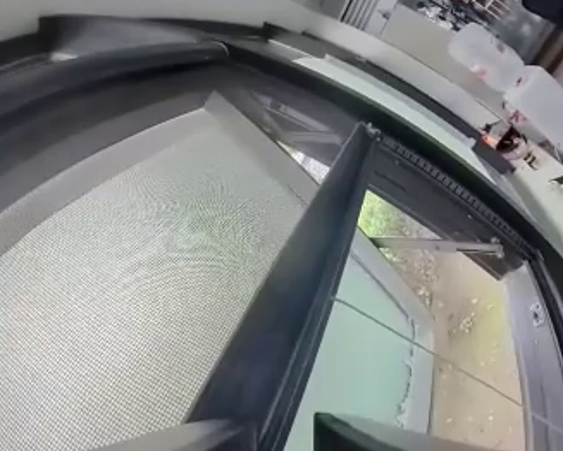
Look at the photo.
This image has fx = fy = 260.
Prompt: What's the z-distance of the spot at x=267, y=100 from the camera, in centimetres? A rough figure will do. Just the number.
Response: 52

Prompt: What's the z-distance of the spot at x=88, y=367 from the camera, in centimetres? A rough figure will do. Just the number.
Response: 20

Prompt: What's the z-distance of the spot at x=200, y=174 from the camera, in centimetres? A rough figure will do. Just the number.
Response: 45

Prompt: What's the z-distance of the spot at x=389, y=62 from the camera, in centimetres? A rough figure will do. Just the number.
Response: 245

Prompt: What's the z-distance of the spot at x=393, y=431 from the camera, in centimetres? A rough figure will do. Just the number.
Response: 7

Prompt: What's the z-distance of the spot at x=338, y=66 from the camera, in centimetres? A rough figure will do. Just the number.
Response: 183

